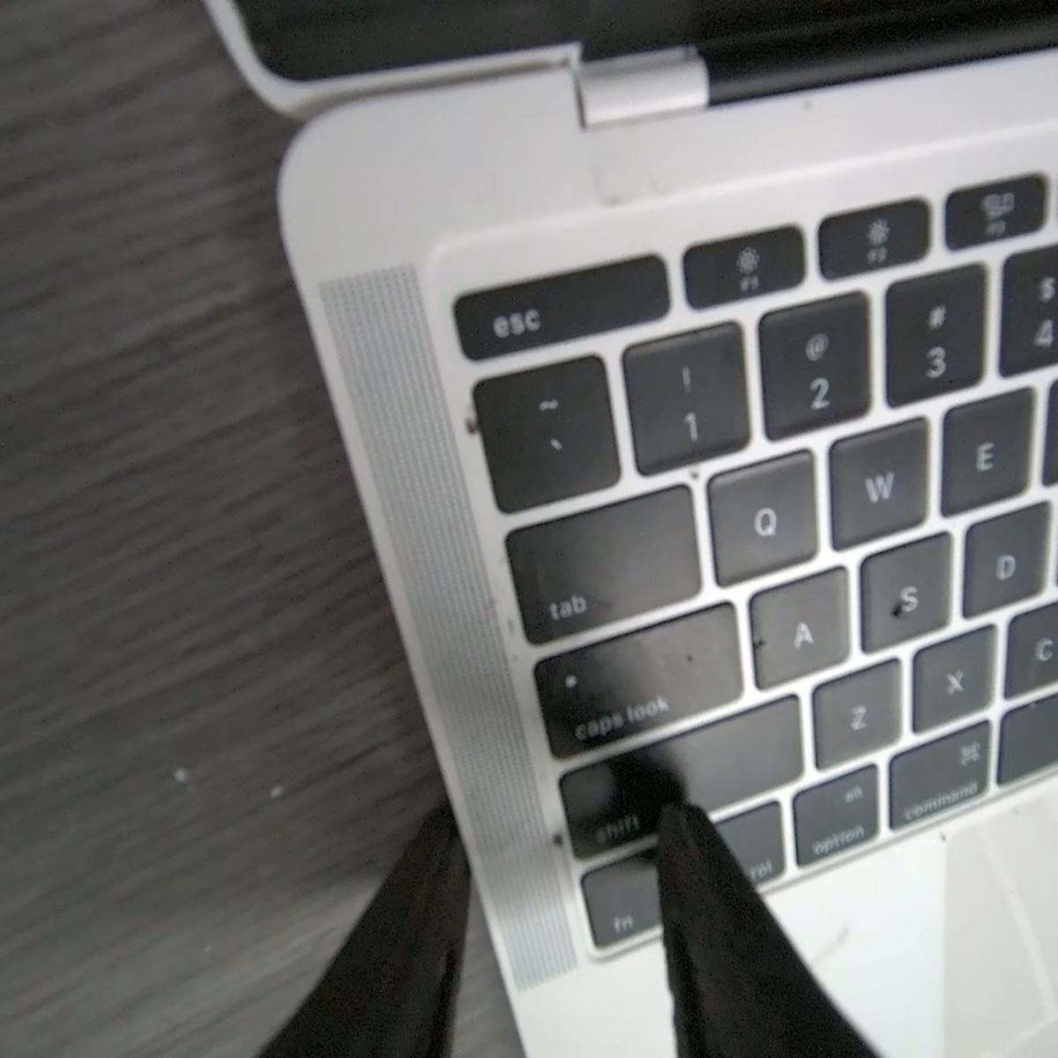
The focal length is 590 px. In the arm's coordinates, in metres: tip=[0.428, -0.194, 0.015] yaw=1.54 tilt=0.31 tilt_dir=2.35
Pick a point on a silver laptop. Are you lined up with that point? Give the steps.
Silver laptop: at (845, 336)
Going straight down, the gripper lands at: (552, 842)
Gap right in the image ≈ 0.037 m
Gap up in the image ≈ 0.074 m
Image right, in the arm's axes = (cos(yaw), sin(yaw)) = (cos(1.54), sin(1.54)) = (0.031, 1.000)
Image up, in the arm's axes = (-sin(yaw), cos(yaw)) = (-1.000, 0.031)
Move = gap right × image right + gap up × image up = 0.037 × (0.031, 1.000) + 0.074 × (-1.000, 0.031) = (-0.073, 0.039) m
Goal = tip + move = (0.428, -0.194) + (-0.073, 0.039) = (0.355, -0.155) m
Distance to move = √((-0.073)² + 0.039²) = 0.083 m
Lined up (within 0.02 m)? 0.083 ≥ 0.02, so no
